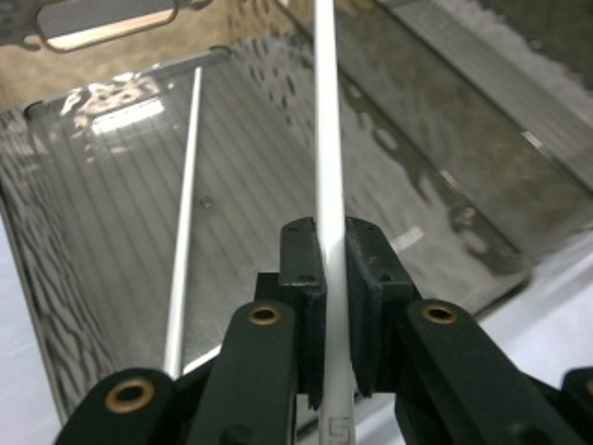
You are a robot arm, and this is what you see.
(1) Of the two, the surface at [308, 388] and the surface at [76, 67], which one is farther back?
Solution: surface at [76, 67]
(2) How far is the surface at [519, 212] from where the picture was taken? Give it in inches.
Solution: 7.7
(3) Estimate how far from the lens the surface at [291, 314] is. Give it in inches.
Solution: 2.8
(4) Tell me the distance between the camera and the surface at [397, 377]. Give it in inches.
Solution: 3.0
